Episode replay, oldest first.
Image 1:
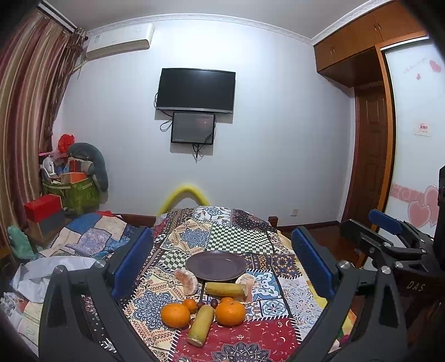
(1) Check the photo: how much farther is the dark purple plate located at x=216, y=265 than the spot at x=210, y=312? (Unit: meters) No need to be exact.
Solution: 0.2
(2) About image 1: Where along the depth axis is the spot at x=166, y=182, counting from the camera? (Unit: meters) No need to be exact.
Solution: 1.6
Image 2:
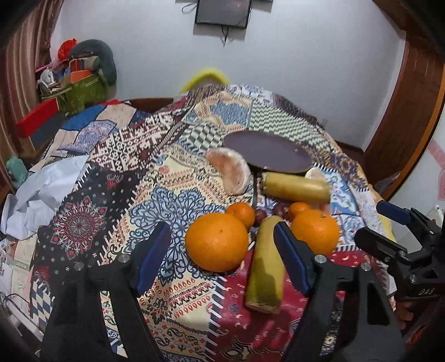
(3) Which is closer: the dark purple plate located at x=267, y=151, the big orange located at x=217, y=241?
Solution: big orange
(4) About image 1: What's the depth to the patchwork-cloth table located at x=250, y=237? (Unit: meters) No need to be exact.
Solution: 0.7
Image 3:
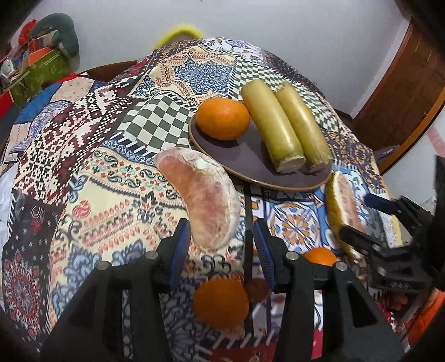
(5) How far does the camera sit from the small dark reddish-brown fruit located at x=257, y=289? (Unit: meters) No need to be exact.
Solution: 0.1
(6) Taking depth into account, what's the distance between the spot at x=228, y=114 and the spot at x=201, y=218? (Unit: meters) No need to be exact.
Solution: 0.1
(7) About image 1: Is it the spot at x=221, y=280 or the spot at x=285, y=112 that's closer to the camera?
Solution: spot at x=221, y=280
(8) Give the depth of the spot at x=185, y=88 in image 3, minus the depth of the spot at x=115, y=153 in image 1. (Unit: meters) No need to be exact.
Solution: -1.2
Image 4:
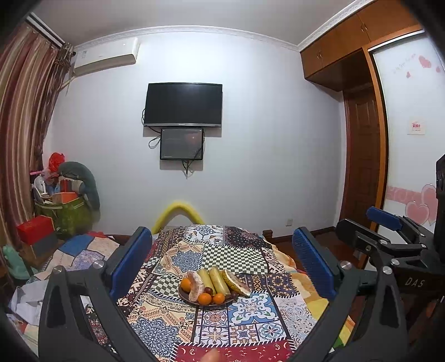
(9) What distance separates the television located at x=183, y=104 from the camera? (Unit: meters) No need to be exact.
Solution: 1.4
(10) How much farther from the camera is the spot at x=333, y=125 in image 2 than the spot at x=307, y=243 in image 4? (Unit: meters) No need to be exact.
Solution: 1.5
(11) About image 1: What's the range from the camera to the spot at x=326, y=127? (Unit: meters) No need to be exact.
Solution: 1.7
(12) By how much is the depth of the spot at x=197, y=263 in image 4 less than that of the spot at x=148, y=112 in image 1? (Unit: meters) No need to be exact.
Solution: 0.8
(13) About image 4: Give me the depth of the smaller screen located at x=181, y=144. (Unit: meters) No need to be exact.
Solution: 1.5
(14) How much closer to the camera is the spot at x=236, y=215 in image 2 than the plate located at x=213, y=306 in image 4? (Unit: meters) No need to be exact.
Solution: 0.2
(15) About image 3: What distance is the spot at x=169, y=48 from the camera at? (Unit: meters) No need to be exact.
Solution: 0.4
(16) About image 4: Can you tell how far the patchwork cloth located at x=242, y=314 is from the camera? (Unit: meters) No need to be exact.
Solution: 0.3
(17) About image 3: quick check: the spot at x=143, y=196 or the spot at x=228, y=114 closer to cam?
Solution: spot at x=143, y=196
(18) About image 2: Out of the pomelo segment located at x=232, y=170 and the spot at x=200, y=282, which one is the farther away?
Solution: pomelo segment located at x=232, y=170
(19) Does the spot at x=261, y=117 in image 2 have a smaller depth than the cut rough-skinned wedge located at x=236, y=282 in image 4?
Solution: No
